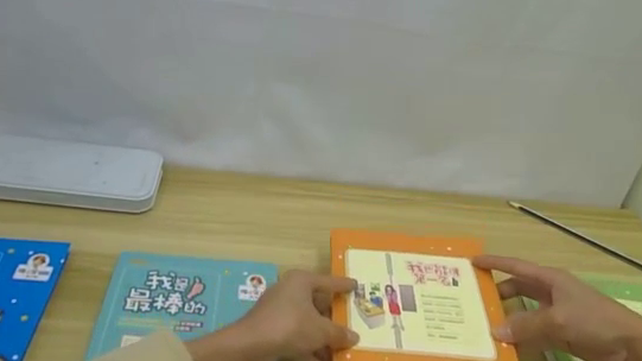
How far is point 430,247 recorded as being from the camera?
2.086 ft

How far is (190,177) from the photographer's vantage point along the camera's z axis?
71.9cm

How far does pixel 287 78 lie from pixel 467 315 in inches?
12.89

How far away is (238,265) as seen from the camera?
1.996ft

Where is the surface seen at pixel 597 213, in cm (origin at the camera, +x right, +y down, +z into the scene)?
(35.3, 4.3, 81.4)

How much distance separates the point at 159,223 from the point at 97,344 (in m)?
0.160

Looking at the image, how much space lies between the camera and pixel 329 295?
568 millimetres

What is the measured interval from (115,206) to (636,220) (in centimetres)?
64.4

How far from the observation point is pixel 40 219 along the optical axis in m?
0.611

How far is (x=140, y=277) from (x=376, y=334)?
0.221m

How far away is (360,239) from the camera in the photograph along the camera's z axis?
64.9cm

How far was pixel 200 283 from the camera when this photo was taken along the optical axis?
0.579 m

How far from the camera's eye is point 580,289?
1.781ft

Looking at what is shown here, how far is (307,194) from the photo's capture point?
2.398 ft

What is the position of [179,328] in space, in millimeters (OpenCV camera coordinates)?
(-124, 140, 542)

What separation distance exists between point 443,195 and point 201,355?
0.446 meters

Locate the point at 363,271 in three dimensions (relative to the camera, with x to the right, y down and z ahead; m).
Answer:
(0.038, 0.093, 0.591)

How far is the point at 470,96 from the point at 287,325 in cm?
40.1
